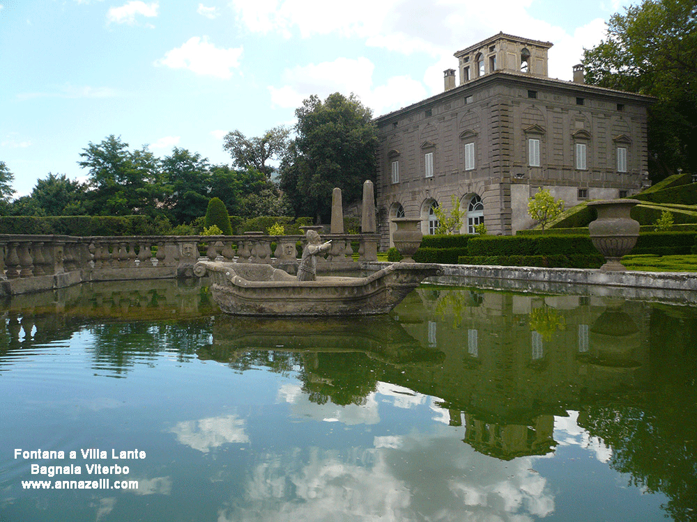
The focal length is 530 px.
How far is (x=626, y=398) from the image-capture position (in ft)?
13.6

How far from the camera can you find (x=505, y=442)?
3338 millimetres

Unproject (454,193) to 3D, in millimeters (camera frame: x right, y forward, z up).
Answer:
(6527, 32469, 4201)

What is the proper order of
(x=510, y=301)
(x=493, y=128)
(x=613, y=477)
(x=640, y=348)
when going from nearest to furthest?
1. (x=613, y=477)
2. (x=640, y=348)
3. (x=510, y=301)
4. (x=493, y=128)

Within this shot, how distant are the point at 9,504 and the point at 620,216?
41.3 ft

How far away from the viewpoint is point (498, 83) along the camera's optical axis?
96.1 ft

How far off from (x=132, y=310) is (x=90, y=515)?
7333 millimetres

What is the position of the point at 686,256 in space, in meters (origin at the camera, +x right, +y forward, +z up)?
(9.86, 15.30, 0.13)

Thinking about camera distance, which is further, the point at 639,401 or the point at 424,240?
the point at 424,240

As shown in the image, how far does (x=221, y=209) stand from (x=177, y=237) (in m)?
17.2

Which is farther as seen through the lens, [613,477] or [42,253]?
[42,253]

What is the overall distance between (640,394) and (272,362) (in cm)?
336

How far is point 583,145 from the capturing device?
106 ft

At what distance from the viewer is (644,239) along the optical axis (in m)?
17.7

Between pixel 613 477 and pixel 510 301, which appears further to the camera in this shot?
pixel 510 301

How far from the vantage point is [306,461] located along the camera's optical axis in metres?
3.06

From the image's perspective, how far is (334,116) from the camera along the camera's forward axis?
37938mm

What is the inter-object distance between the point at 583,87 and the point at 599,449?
33150 millimetres

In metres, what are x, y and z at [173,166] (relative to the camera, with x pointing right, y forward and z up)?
(-13.58, 40.69, 7.32)

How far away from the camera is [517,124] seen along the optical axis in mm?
30125

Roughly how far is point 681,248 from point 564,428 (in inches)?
666

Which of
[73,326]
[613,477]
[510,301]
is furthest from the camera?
[510,301]

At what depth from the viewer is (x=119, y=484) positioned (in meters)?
2.88
